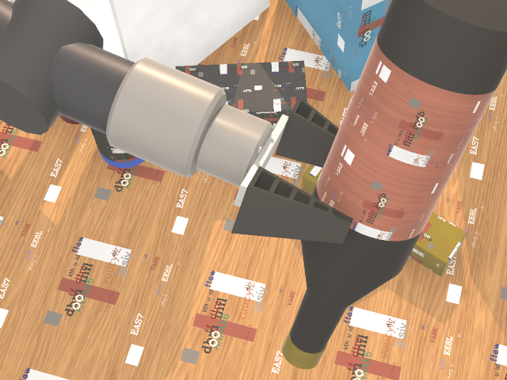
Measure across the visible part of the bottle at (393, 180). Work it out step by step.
Physical size ≈ 7.4 cm
Opposite edges: (329, 153), (438, 199)
Size in the image = √((438 - 329)² + (199 - 153)²) = 118 px
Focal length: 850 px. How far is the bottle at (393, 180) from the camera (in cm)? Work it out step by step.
Distance = focal length × physical size / size in the image = 850 × 7.4 / 118 = 53.3 cm
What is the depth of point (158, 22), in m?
0.92
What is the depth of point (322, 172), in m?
0.55
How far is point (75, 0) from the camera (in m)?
1.08
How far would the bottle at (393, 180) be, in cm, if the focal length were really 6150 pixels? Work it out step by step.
Distance = focal length × physical size / size in the image = 6150 × 7.4 / 118 = 385.7 cm
